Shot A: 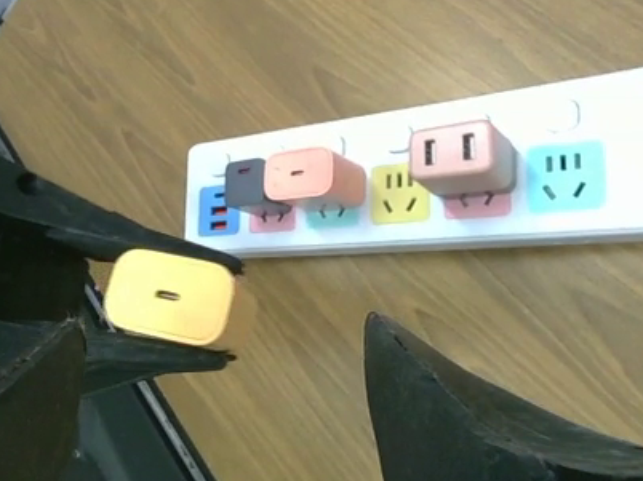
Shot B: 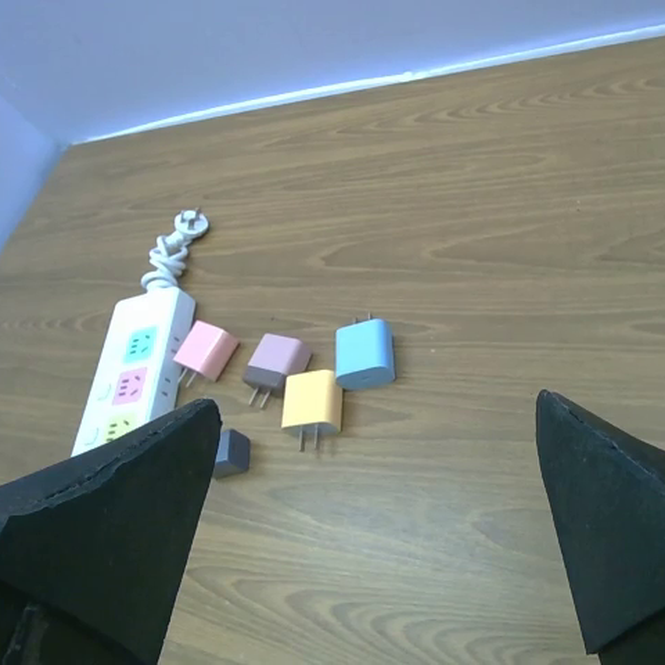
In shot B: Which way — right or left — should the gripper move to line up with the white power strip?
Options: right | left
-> left
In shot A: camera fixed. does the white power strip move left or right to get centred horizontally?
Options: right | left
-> left
